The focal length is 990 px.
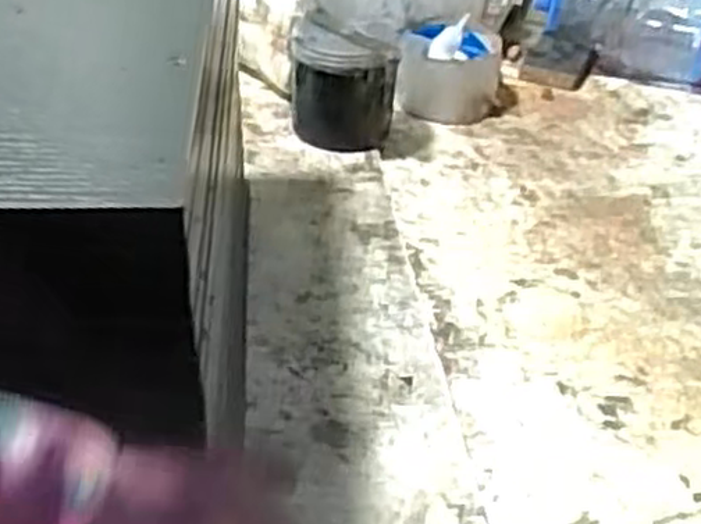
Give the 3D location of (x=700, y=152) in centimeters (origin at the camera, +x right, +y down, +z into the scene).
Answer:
(28.0, -8.8, 79.8)

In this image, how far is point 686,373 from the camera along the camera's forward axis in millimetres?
571

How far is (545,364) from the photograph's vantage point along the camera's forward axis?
571 millimetres

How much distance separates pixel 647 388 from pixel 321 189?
0.267 m

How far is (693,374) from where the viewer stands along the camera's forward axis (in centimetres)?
57.2

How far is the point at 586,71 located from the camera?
34.89 inches

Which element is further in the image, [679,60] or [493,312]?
[679,60]

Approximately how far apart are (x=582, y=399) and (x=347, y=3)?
0.379 metres

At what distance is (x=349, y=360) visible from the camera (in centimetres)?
54.5

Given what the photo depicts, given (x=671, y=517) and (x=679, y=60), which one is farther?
(x=679, y=60)

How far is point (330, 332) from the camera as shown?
0.566 m

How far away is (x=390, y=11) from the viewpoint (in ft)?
2.606

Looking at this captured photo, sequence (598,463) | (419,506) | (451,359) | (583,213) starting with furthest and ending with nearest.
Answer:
(583,213) → (451,359) → (598,463) → (419,506)

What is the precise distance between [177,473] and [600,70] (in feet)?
2.356

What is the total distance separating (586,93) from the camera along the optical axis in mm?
869

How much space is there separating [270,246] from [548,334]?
0.608 feet

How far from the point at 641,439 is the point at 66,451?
0.349 metres

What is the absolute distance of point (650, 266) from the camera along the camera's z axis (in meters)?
0.661

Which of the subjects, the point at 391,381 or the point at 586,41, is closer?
the point at 391,381

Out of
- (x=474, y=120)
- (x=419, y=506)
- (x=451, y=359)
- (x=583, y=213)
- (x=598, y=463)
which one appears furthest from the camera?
(x=474, y=120)

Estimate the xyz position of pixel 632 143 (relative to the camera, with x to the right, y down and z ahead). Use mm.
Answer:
(228, -96, 807)

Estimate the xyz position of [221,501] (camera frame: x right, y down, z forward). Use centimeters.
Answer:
(-4.0, 7.4, 30.2)

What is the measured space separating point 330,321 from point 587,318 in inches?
6.34
